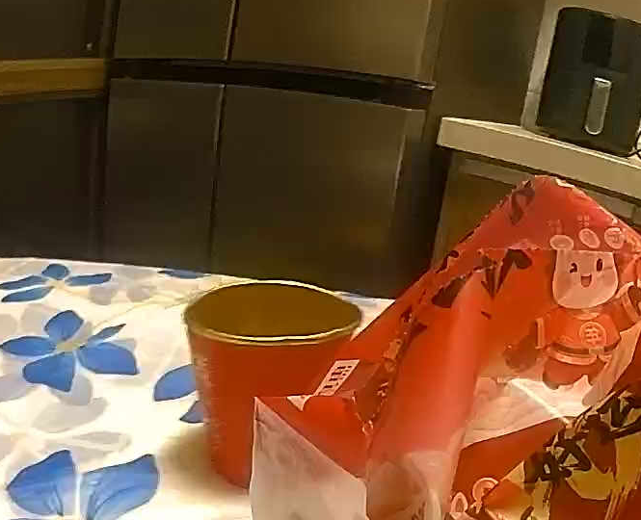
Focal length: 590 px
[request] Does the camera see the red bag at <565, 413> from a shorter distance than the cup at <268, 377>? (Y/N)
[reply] Y
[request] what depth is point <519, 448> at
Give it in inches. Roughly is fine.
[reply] 4 in
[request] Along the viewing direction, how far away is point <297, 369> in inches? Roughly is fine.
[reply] 9 in
